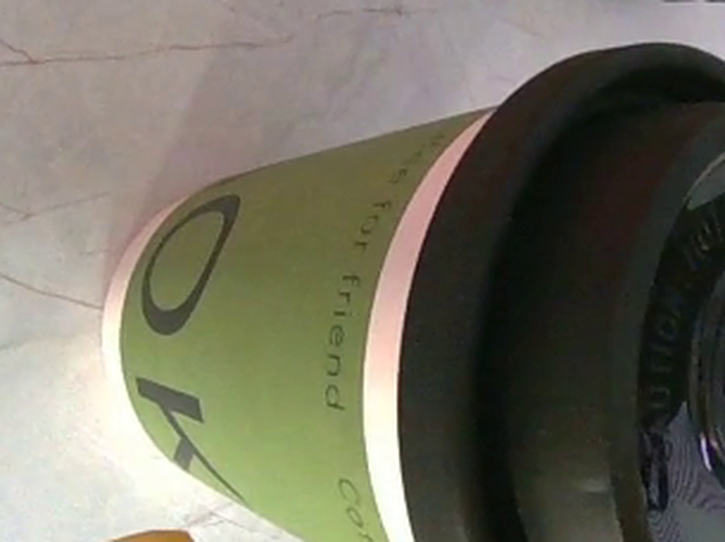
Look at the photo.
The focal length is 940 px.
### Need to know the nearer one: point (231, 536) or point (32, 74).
Point (32, 74)

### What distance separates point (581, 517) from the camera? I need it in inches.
3.7 in

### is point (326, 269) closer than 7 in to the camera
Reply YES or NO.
YES

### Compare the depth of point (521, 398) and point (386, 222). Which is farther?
Point (386, 222)

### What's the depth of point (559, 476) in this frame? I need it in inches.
3.8 in

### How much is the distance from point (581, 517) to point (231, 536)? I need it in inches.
5.3 in

